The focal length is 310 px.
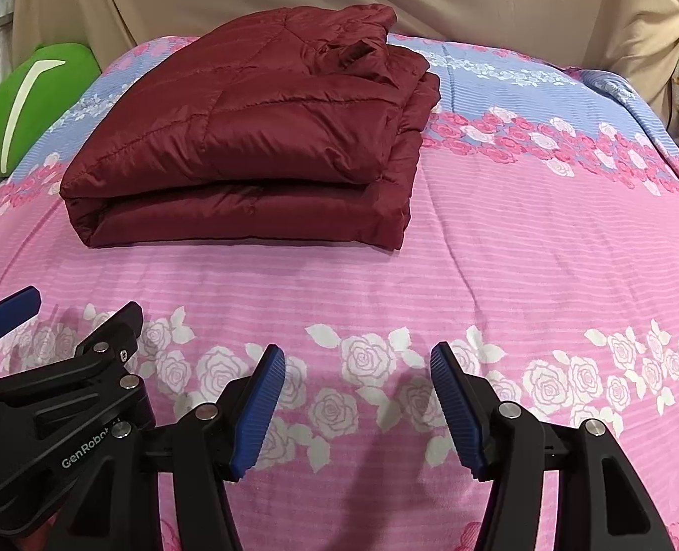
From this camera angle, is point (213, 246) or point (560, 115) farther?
point (560, 115)

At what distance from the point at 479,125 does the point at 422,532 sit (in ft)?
1.188

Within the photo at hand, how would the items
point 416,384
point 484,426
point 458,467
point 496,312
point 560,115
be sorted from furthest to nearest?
point 560,115 > point 496,312 > point 416,384 > point 458,467 > point 484,426

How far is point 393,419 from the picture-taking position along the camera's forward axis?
114mm

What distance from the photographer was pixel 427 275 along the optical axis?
162 millimetres

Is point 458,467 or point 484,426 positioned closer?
point 484,426

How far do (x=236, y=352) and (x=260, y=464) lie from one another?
5.0cm

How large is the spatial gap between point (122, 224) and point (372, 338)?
16.5 cm

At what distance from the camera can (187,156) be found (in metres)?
0.141

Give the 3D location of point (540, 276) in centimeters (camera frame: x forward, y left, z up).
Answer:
(16.1, -12.3, -0.1)

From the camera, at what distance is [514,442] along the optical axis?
5.9 cm

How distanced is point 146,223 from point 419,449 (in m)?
0.185

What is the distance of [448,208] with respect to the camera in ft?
0.657

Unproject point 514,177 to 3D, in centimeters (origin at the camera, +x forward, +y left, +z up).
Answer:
(23.0, -15.3, 8.8)

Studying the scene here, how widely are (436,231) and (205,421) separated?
0.164 meters

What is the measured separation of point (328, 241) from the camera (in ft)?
0.564

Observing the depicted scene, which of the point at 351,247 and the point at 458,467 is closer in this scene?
the point at 458,467

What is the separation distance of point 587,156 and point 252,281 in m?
0.394

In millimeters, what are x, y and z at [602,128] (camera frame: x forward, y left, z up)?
(294, -392, 225)

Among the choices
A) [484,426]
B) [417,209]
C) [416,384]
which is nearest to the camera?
[484,426]

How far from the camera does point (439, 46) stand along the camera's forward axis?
15.84 inches

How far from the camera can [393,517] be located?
8.8cm

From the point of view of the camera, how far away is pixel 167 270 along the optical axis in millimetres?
154
